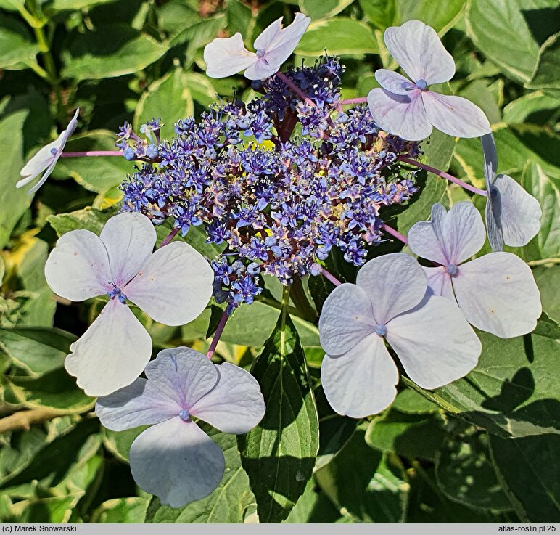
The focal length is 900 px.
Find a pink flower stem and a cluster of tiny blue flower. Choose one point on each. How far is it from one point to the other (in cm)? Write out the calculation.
Pink flower stem: pixel (443, 176), depth ~ 21.1 cm
Cluster of tiny blue flower: pixel (273, 179), depth ~ 20.6 cm
Gap across the image ~ 4.0 cm
Depth gap = 21.1 - 20.6 = 0.5 cm
Total distance = sqrt(gap across the image**2 + depth gap**2) = sqrt(4.0**2 + 0.5**2) = 4.0 cm
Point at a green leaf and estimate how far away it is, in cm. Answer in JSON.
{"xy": [281, 425], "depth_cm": 22.7}
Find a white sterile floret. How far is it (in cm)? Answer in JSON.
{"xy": [123, 280], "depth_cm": 20.0}
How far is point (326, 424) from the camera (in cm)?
30.1
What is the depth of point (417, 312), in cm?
19.2
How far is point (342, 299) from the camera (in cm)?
18.5
